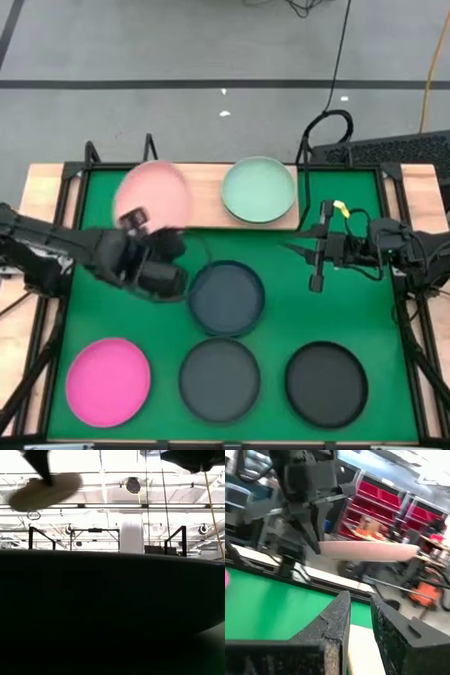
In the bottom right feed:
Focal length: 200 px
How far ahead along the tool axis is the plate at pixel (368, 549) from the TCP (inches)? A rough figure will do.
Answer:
7 inches
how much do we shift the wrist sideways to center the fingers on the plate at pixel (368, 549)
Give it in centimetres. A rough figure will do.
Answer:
3 centimetres to the right
